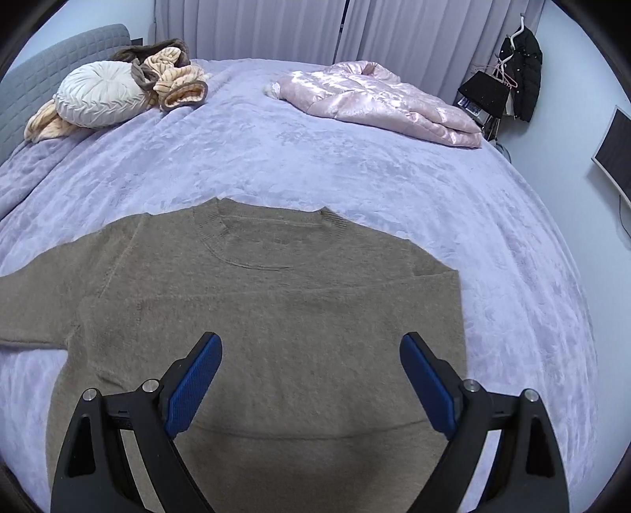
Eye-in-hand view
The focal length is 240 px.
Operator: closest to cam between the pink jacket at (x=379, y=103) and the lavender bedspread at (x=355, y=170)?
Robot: The lavender bedspread.
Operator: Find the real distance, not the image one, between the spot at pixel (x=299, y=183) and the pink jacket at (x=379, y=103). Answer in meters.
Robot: 0.352 meters.
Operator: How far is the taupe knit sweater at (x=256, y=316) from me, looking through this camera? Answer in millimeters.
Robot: 206 millimeters.
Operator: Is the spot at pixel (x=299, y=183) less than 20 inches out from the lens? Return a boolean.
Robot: True
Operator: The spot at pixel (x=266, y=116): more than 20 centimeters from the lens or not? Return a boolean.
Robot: True
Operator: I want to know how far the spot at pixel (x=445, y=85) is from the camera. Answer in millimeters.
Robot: 1121 millimeters.
